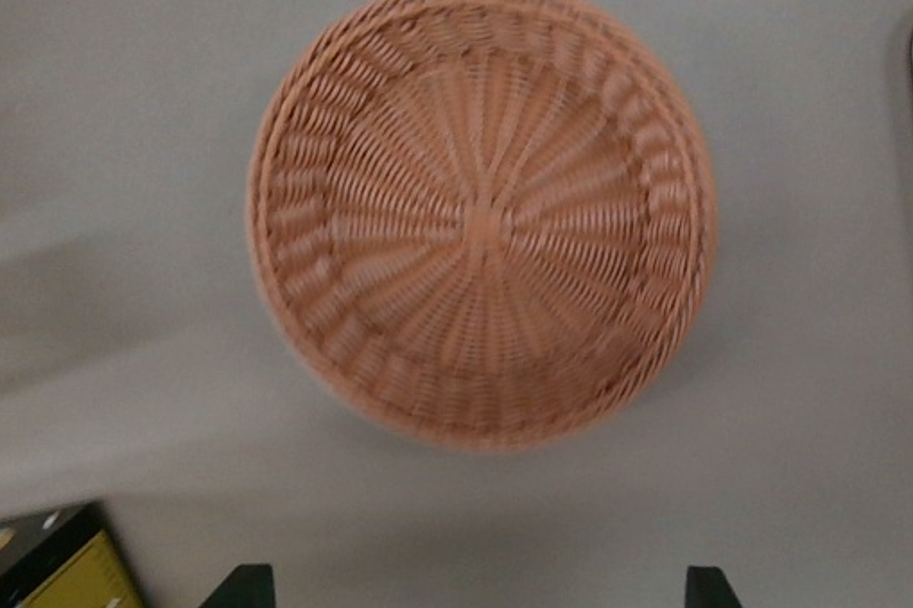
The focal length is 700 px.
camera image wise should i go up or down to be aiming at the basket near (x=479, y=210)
up
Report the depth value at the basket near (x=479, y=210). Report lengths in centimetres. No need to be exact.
47 centimeters
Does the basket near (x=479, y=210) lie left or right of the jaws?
left
